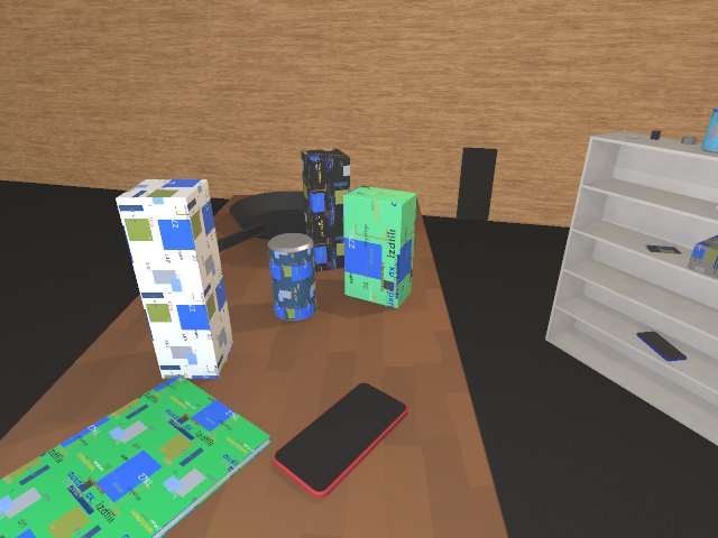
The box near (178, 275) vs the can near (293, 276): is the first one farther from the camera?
no
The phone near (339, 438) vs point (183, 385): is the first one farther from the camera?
no
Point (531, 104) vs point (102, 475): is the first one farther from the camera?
yes
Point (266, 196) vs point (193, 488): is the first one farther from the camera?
yes
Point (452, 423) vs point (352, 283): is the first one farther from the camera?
no
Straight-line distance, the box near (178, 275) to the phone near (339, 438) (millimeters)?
about 251 millimetres
